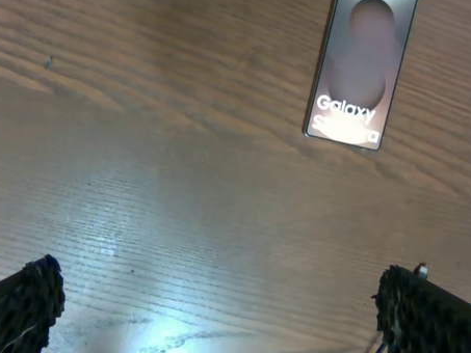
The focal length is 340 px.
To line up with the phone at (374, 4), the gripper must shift right.
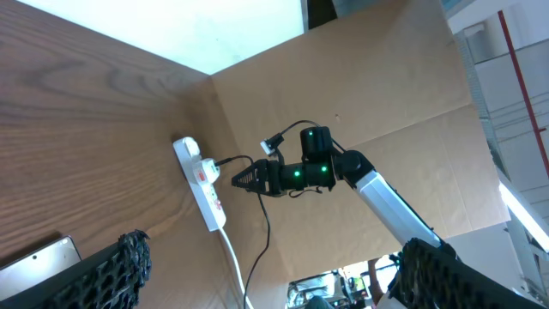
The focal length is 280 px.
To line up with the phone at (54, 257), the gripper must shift left.
